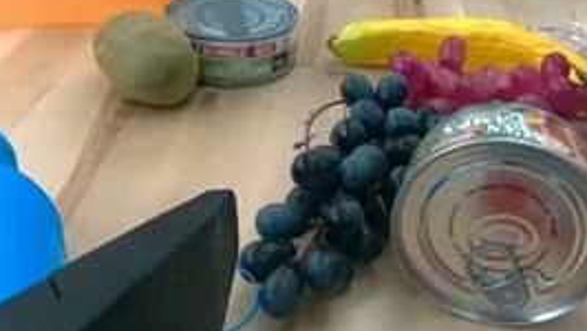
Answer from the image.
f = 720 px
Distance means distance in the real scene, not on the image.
line length point (201, 206) to point (107, 303):
0.03 metres
point (201, 206) range from camera:
0.10 metres
closer one (point (347, 250), point (323, 27)):
Point (347, 250)
farther from viewpoint point (131, 60) vs point (360, 122):
Point (131, 60)
point (360, 122) distance from point (347, 250):
0.07 metres
point (107, 303) distance to camera:
0.07 metres
point (316, 89) camera distance:
0.45 metres
est. distance point (316, 89) to point (131, 60):
0.11 metres
